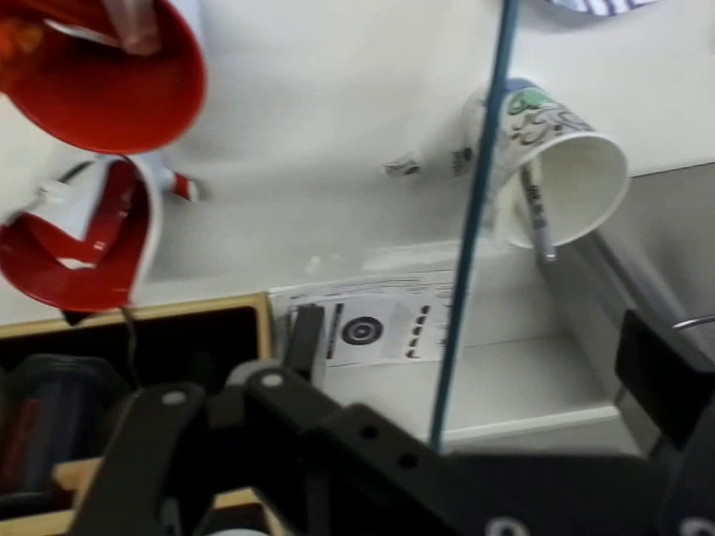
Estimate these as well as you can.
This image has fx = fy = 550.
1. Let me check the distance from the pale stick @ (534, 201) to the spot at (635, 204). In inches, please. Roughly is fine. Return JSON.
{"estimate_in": 6}
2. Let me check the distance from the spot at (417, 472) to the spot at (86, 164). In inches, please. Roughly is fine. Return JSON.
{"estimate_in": 12}
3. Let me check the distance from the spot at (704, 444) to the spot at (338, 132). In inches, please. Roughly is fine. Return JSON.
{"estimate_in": 14}
